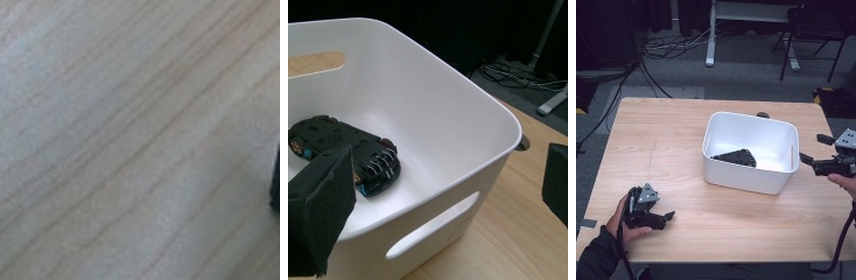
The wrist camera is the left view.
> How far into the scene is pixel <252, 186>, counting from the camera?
~11.4 centimetres
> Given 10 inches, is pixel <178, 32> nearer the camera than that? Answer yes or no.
Yes
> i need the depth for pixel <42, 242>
~10.1 centimetres
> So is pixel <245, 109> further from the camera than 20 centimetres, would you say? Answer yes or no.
No
